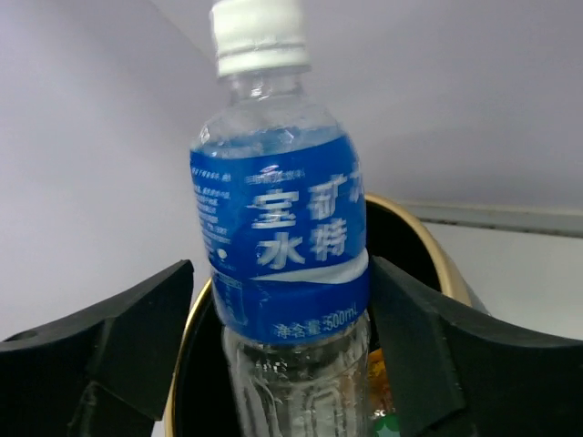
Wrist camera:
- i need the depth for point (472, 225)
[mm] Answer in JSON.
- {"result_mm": 500}
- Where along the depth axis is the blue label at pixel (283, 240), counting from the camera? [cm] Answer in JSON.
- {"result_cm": 10.6}
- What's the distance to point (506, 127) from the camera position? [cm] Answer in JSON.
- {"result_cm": 37.5}
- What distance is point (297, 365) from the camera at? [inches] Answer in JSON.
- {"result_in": 4.8}
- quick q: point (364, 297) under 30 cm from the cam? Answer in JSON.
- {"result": true}
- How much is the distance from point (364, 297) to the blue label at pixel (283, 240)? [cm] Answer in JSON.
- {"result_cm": 3.8}
